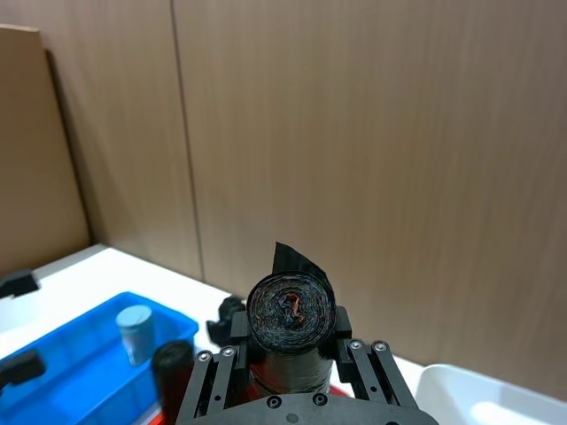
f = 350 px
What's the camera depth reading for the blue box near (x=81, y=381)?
It's roughly 505 millimeters from the lens.

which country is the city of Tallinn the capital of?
Estonia

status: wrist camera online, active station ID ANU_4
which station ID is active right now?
The active station ID is ANU_4.

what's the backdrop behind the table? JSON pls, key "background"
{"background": "light brown wood-look panels"}

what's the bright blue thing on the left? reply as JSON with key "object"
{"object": "plastic tray"}

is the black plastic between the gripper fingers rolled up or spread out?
It's rolled up, with a loose flap sticking up at the top.

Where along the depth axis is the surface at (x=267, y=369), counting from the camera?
Approximately 139 millimeters.

